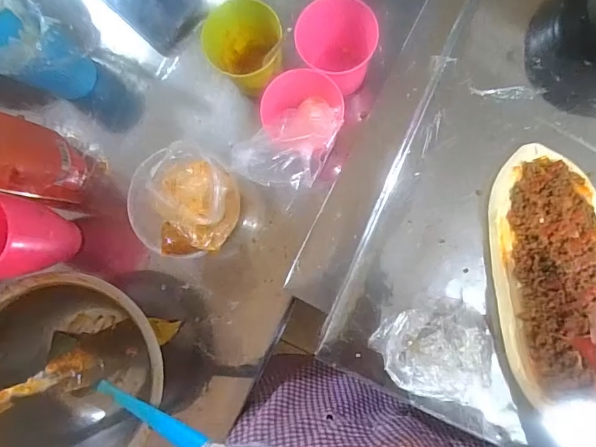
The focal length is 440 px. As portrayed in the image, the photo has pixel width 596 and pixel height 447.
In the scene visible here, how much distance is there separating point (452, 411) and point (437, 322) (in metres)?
0.08

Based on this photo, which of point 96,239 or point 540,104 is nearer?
point 540,104

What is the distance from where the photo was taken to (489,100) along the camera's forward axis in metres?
0.39

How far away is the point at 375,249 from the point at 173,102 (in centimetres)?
29.7

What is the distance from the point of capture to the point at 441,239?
387mm

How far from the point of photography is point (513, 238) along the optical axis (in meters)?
0.37

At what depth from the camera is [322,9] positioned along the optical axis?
1.449ft

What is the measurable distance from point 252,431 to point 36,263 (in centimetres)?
26.4

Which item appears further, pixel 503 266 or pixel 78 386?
pixel 78 386

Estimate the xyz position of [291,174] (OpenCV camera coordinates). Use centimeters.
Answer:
(-0.5, -4.4, 39.4)

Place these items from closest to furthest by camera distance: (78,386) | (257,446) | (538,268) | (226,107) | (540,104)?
(257,446)
(538,268)
(540,104)
(78,386)
(226,107)

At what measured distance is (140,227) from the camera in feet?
1.46

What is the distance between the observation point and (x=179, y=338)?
1.893 feet

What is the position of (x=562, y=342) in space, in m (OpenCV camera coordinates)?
(0.213, 0.096, 0.346)

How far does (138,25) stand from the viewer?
0.51m

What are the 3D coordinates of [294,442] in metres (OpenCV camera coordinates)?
(-0.003, 0.198, 0.397)

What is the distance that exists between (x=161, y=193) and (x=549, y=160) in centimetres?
35.3

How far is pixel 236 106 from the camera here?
50.1 cm

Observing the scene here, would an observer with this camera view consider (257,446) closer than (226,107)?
Yes

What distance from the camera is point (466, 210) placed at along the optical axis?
1.268ft

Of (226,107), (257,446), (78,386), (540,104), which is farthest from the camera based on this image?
(226,107)

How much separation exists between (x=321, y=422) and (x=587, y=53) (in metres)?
0.42

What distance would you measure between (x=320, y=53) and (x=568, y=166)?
275 mm
